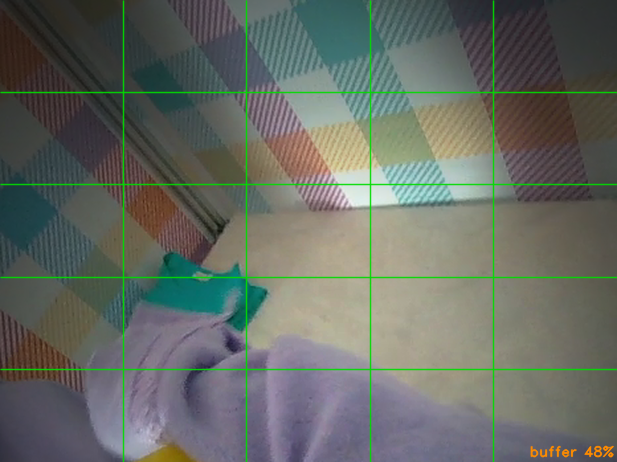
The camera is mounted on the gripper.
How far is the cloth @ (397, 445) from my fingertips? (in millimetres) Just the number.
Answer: 28
